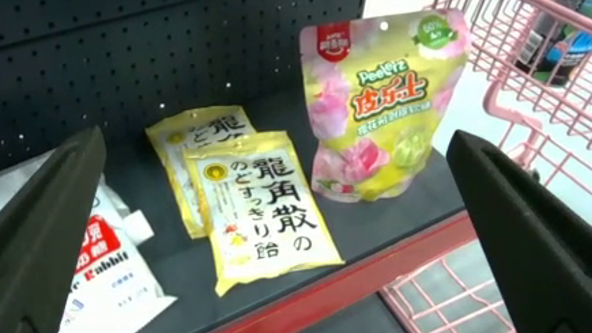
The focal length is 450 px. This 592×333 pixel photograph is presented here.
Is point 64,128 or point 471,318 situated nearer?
point 64,128

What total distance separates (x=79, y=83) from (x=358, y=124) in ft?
1.044

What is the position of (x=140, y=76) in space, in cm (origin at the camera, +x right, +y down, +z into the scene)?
(-19.0, -10.9, 52.6)

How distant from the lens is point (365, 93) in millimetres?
451

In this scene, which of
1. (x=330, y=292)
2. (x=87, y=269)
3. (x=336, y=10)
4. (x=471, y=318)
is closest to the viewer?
(x=87, y=269)

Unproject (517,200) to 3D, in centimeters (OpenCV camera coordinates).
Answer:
(4.8, 0.7, 10.4)

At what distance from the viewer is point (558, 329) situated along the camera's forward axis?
0.089m

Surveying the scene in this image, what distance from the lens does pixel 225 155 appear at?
52.6 centimetres

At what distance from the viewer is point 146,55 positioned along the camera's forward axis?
51.4cm

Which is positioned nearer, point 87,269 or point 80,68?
point 87,269

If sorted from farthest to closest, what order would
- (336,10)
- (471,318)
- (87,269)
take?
(471,318)
(336,10)
(87,269)

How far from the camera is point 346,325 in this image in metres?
0.844

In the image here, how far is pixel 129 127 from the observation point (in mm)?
561

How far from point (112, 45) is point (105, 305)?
282 mm

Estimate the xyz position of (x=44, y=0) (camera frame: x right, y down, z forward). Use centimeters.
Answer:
(-25.2, -16.6, 41.9)

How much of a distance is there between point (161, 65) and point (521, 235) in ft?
1.648

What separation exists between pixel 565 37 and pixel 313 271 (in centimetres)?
37.0

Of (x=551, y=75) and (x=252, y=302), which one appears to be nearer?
(x=252, y=302)

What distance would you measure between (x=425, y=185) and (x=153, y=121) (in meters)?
0.353

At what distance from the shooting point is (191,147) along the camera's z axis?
1.773ft

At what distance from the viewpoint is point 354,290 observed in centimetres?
49.4

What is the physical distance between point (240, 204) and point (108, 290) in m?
0.157

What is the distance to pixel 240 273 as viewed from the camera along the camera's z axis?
434 millimetres
